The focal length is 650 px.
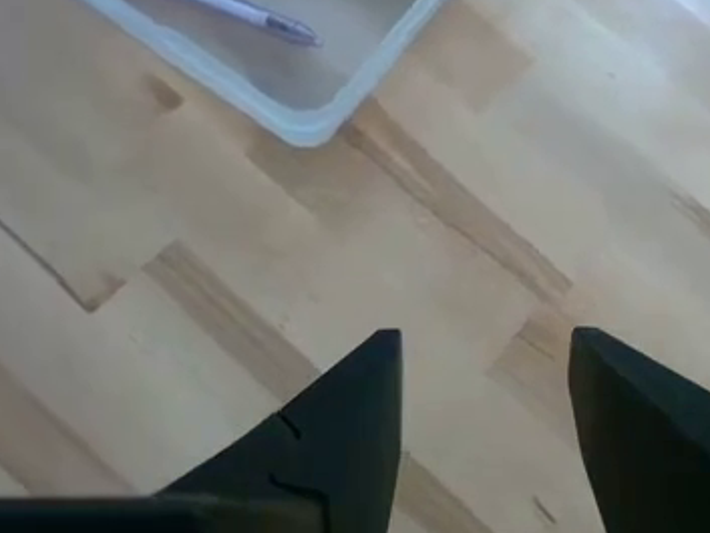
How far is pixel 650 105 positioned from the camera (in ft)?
0.997

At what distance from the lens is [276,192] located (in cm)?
28.2

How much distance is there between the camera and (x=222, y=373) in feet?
0.857

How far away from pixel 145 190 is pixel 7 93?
72 millimetres

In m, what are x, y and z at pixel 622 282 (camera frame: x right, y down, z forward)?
(0.119, 0.007, 0.277)

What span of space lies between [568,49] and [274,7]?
0.142m

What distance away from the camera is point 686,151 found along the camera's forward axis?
29.7 centimetres

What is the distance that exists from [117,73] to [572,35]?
21.3cm

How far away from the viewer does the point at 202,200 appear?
280 millimetres

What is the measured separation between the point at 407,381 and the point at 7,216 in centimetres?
17.0

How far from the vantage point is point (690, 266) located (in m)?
0.281

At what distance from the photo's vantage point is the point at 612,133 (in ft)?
0.979

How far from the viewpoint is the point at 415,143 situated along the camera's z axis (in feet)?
0.957

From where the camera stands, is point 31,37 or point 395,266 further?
point 31,37

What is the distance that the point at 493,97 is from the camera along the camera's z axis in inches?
11.82

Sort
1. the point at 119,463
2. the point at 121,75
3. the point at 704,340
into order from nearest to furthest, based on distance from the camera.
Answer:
the point at 119,463, the point at 704,340, the point at 121,75

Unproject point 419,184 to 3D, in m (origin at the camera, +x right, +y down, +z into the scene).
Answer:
(0.029, -0.036, 0.286)

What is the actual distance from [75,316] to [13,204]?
5.3cm

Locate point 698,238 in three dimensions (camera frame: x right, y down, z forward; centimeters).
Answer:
(16.0, -1.3, 28.5)

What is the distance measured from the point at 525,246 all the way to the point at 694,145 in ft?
0.344

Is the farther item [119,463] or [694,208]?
[694,208]

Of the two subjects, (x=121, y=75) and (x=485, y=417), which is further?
(x=121, y=75)

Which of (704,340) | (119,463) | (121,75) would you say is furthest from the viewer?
(121,75)
